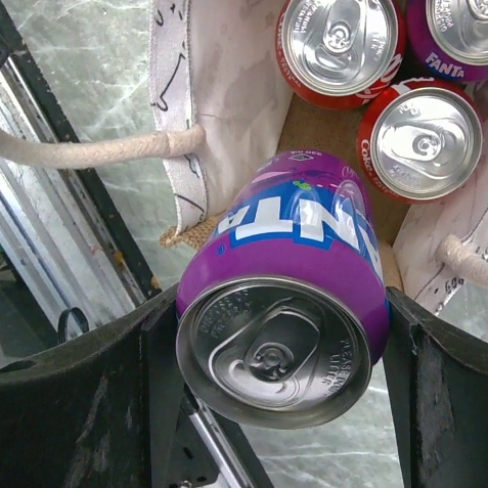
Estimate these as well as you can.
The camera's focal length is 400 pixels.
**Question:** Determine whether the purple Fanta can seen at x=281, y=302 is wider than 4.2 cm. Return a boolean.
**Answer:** True

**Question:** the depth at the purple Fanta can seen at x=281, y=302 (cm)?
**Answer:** 10 cm.

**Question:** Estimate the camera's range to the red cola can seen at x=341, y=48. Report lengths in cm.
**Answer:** 19 cm, roughly.

